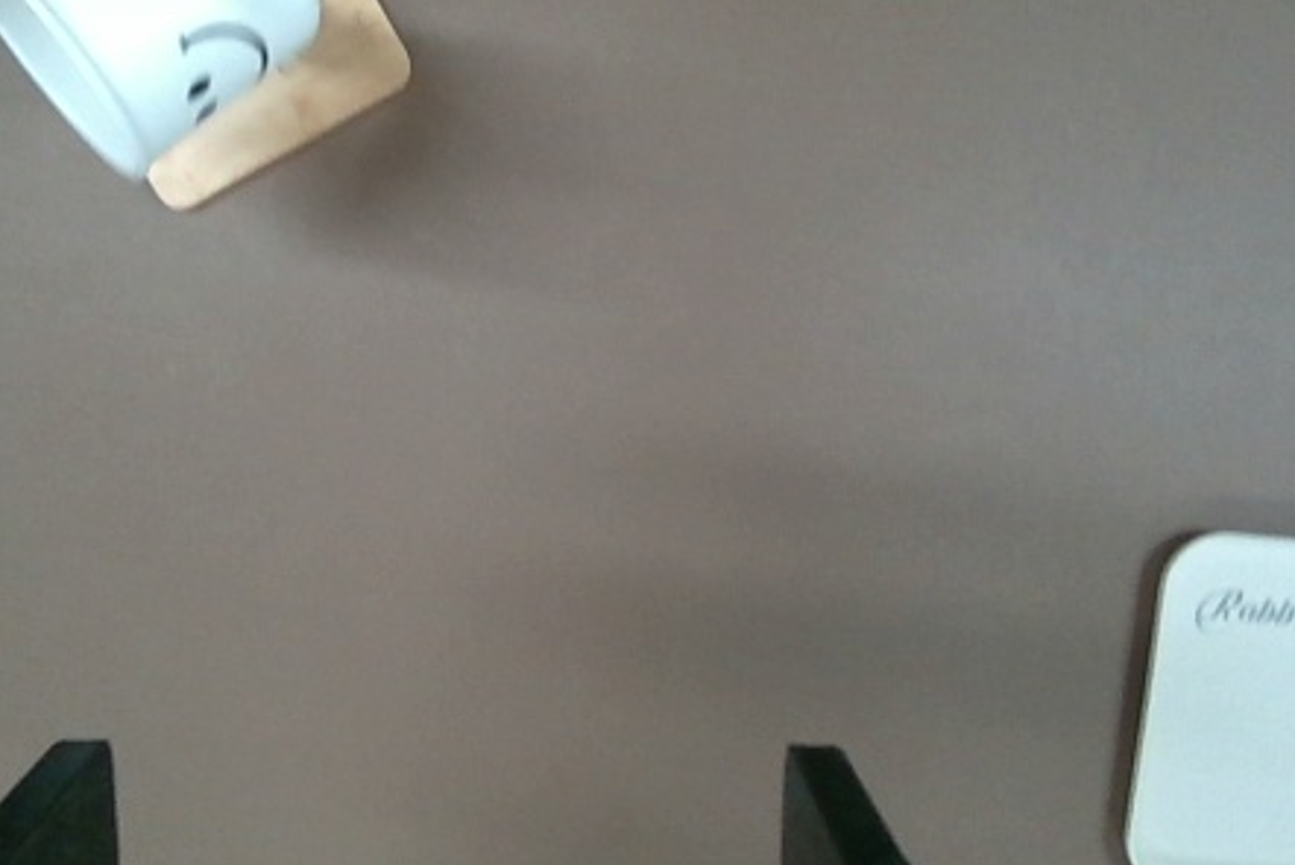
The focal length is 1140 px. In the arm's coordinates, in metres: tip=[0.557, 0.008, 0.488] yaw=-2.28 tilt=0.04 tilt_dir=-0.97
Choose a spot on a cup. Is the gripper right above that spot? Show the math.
Cup: at (136, 1)
Where the gripper would land: (497, 444)
Gap right in the picture ≈ -0.104 m
Gap up in the picture ≈ 0.173 m
Picture right, in the arm's axes = (cos(yaw), sin(yaw)) = (cos(-2.28), sin(-2.28)) = (-0.651, -0.759)
Picture up, in the arm's axes = (-sin(yaw), cos(yaw)) = (0.759, -0.651)
Move = gap right × picture right + gap up × picture up = -0.104 × (-0.651, -0.759) + 0.173 × (0.759, -0.651) = (0.199, -0.034) m
Target = tip + move = (0.557, 0.008) + (0.199, -0.034) = (0.756, -0.026) m
Length of the move = √(0.199² + (-0.034)²) = 0.202 m
Lined up (within 0.02 m)? 0.202 ≥ 0.02, so no
